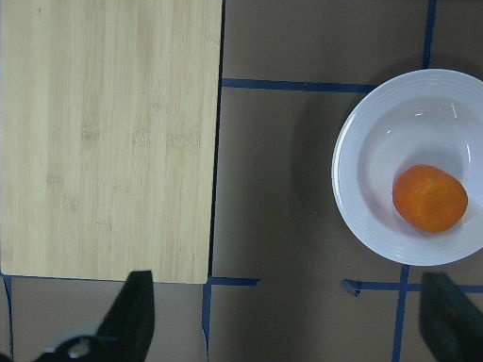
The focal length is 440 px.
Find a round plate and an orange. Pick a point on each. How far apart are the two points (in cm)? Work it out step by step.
Round plate: pixel (440, 119), depth ≈ 49.9 cm
Orange: pixel (429, 197), depth ≈ 45.3 cm
Gap in the image plane ≈ 9.0 cm
Depth gap = 49.9 − 45.3 = 4.6 cm
Straight-line distance = √(gap in the image plane² + depth gap²) = √(9.0² + 4.6²) = 10.1 cm
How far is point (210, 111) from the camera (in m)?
0.50
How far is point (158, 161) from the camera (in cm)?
50.3
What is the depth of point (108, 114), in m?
0.50
